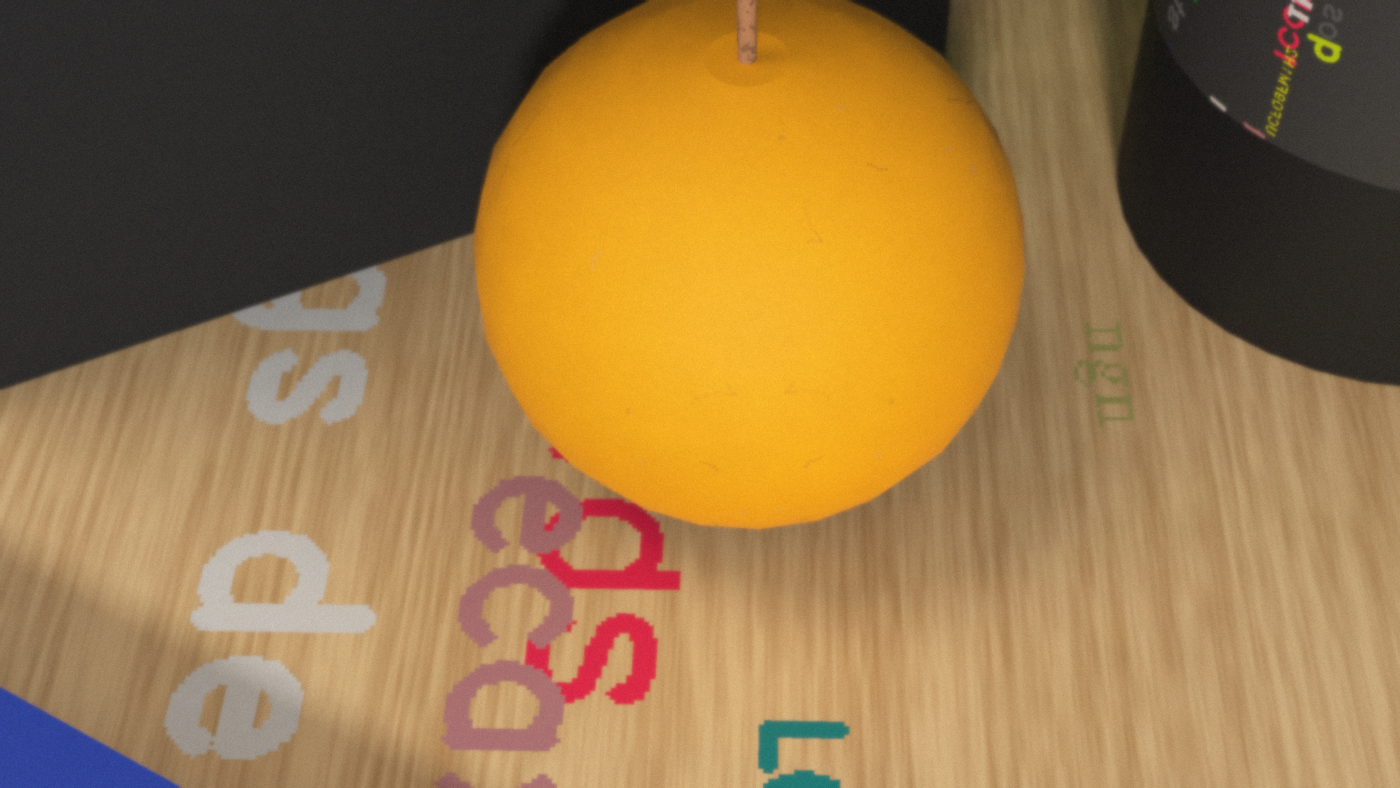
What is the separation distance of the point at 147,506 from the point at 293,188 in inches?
2.18

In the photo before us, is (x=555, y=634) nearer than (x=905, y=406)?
No

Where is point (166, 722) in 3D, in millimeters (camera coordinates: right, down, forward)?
(-74, 46, 265)

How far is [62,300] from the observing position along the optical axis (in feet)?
0.981

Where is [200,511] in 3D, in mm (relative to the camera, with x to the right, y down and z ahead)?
(-76, 18, 289)

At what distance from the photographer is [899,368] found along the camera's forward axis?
241mm

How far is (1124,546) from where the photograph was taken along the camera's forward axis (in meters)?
0.281

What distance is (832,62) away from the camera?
0.245 meters

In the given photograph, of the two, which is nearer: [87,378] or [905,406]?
[905,406]

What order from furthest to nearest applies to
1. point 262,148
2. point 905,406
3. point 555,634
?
point 262,148 → point 555,634 → point 905,406

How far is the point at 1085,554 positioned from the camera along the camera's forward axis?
28.0 centimetres

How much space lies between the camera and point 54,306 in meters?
0.299

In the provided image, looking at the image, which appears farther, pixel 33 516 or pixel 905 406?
pixel 33 516

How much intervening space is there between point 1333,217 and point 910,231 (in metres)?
0.079

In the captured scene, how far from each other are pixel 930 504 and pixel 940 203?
6.1 cm

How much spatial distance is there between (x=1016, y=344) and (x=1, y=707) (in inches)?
6.38

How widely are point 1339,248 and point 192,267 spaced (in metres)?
0.178

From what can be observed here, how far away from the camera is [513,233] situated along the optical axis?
0.249m

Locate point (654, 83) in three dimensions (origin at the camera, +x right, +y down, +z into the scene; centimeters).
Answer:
(-0.6, -4.0, 24.4)

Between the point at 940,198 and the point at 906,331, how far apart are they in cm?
1.8

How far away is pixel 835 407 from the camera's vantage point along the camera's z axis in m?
0.241

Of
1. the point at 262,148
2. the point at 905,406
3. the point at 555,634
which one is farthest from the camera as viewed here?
the point at 262,148

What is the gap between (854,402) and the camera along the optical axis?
9.50 inches
